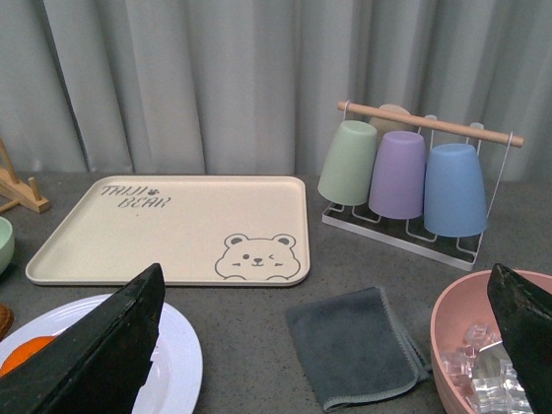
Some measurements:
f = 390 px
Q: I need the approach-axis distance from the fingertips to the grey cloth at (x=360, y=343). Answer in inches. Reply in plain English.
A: That'd be 8 inches.
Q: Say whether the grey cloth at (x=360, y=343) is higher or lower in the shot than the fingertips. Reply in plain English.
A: The grey cloth at (x=360, y=343) is lower in the shot.
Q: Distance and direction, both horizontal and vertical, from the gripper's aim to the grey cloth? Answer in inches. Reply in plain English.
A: Go 3 inches to the right and 11 inches down.
